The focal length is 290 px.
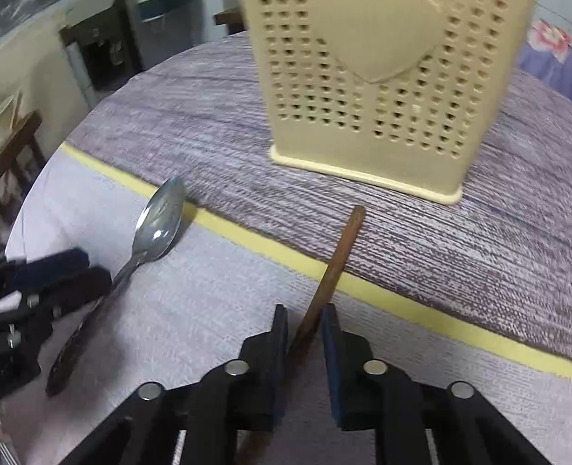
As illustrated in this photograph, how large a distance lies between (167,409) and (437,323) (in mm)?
119

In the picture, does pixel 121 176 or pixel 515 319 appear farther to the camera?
pixel 121 176

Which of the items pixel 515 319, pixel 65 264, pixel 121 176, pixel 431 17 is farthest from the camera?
pixel 121 176

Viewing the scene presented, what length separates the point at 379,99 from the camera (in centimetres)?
12.7

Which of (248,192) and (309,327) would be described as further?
(248,192)

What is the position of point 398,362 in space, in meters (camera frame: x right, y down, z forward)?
(0.049, 0.058, 0.111)

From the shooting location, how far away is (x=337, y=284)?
13.7cm

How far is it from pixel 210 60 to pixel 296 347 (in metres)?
0.390

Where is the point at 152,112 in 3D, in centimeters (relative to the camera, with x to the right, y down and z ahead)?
(-14.8, -13.2, 27.1)

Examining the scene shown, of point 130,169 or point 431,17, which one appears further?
point 130,169

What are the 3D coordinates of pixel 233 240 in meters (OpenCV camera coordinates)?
(-0.030, 0.004, 0.159)

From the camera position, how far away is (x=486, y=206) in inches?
6.09

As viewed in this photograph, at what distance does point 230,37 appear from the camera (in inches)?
16.27

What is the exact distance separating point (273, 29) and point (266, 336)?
13.8cm

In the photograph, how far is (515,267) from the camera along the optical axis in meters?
0.127

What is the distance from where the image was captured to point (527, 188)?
0.160 metres

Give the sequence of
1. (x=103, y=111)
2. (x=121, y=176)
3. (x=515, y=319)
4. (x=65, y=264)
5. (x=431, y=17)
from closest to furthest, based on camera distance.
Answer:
(x=431, y=17) < (x=515, y=319) < (x=65, y=264) < (x=121, y=176) < (x=103, y=111)

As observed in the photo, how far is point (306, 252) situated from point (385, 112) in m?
0.085

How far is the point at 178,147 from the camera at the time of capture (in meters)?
0.220

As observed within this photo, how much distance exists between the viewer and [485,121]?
4.23 inches

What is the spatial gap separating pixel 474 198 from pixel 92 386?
10.19 inches

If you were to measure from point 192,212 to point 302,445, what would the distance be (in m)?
0.145

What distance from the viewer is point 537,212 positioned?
0.478ft
